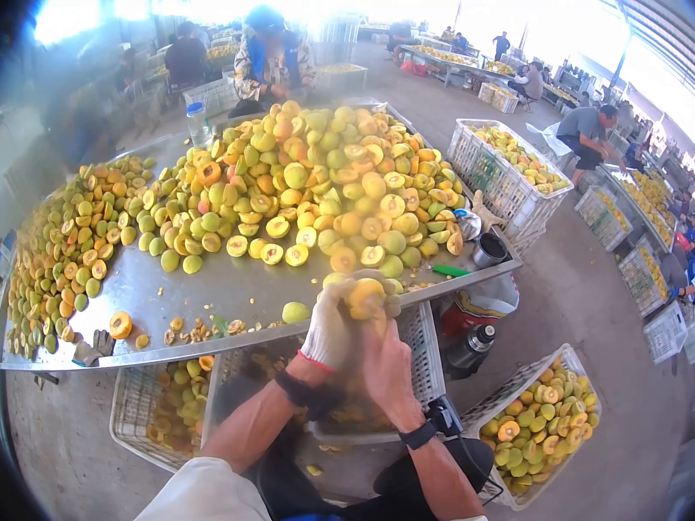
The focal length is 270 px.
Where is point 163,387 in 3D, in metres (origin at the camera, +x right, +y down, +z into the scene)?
(-0.678, 0.455, 0.714)

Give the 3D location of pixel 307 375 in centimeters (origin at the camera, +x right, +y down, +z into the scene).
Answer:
(-5.5, 15.2, 32.9)

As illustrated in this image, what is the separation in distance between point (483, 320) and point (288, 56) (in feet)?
5.405

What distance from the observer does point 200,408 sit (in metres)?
0.663

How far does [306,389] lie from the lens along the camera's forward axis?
0.331 m

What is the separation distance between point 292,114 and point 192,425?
1036 millimetres

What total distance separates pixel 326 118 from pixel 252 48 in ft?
3.119

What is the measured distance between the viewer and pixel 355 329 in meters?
0.374

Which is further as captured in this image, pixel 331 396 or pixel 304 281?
pixel 304 281

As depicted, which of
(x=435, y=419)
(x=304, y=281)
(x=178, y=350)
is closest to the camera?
(x=435, y=419)

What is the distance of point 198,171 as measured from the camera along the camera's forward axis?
710 mm

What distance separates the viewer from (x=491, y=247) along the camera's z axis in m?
0.774

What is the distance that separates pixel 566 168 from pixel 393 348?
11.143 ft

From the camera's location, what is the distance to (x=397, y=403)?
32.2cm

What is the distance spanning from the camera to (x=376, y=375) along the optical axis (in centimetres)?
32.9

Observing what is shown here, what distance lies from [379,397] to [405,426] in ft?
0.197

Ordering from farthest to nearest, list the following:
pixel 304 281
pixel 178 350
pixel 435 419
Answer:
pixel 304 281
pixel 178 350
pixel 435 419

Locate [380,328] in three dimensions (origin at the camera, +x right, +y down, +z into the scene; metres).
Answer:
(0.045, 0.095, 0.361)

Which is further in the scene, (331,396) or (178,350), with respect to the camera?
(178,350)

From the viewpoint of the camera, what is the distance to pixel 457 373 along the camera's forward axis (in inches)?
35.15

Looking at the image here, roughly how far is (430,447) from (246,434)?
260mm

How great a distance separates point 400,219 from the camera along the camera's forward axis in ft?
2.395
